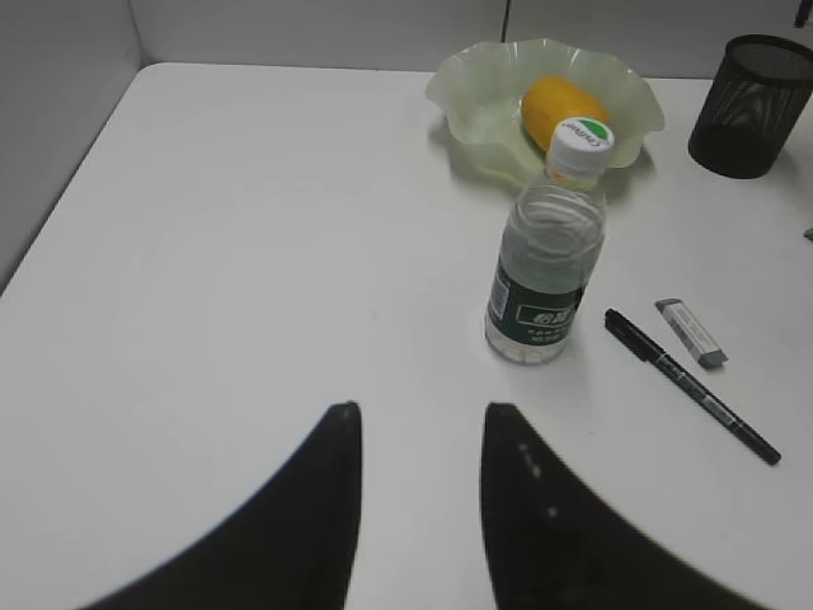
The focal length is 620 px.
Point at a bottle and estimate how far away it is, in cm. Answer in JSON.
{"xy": [554, 228], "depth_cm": 33.6}
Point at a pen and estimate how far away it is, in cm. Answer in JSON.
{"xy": [628, 333], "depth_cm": 42.8}
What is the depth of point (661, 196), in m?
0.55
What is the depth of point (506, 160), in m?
0.53
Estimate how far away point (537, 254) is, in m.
0.35
